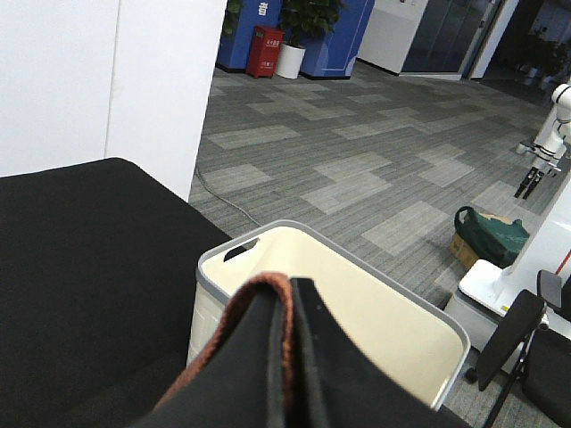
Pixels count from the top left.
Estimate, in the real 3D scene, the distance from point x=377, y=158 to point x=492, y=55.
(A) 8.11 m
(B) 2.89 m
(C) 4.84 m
(C) 4.84 m
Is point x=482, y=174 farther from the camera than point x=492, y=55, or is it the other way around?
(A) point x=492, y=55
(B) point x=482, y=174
(A) point x=492, y=55
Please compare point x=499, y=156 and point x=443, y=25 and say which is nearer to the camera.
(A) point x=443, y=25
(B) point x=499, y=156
(B) point x=499, y=156
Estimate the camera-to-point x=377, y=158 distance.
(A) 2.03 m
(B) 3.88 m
(B) 3.88 m
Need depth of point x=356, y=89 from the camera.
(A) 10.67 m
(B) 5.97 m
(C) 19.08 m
(B) 5.97 m
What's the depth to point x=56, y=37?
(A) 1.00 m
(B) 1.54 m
(A) 1.00 m
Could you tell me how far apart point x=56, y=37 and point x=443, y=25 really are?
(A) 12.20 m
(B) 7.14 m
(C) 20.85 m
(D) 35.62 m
(B) 7.14 m
